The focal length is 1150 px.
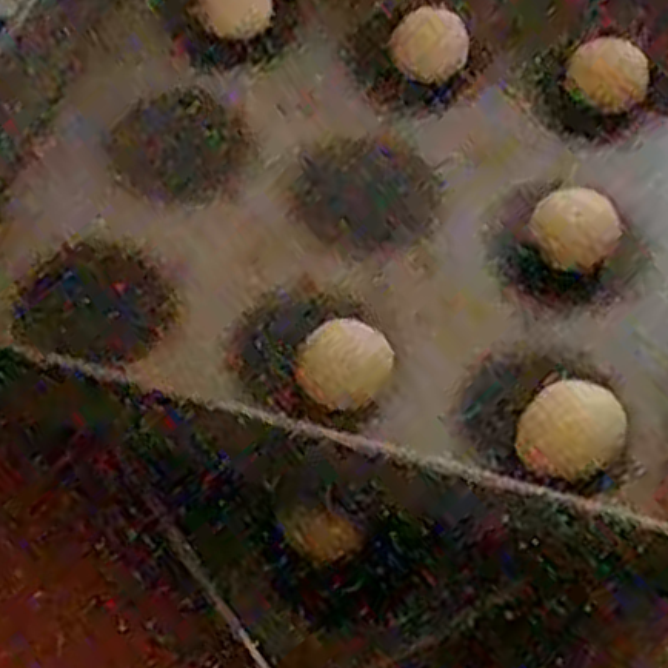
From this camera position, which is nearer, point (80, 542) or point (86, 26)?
point (80, 542)

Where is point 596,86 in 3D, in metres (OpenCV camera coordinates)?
(0.156, -0.147, 0.707)

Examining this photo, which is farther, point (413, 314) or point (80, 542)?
point (413, 314)

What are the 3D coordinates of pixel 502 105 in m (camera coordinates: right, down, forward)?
(0.101, -0.138, 0.711)

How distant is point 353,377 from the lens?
0.583m

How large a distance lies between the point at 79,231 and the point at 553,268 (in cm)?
25.7

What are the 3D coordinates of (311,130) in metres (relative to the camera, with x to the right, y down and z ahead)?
(-0.013, -0.119, 0.679)

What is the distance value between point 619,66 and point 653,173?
67 millimetres

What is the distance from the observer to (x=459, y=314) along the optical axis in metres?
0.635

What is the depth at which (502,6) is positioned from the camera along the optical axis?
2.345 feet

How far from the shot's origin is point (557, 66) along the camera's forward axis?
2.333 feet

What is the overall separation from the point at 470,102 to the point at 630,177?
0.345ft

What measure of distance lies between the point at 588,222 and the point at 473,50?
0.146 m

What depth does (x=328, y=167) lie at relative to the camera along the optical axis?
2.207 feet

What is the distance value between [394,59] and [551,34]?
0.095 meters

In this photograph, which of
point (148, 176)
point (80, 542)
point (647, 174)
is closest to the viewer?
point (80, 542)

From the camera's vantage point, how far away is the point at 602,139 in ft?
2.312

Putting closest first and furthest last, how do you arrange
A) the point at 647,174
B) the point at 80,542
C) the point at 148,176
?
the point at 80,542
the point at 148,176
the point at 647,174

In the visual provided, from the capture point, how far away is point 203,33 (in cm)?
70.6

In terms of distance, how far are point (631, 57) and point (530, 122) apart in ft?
0.234

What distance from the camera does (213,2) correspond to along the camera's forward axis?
27.73 inches

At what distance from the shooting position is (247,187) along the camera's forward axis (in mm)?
651

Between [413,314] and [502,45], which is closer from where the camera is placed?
[413,314]
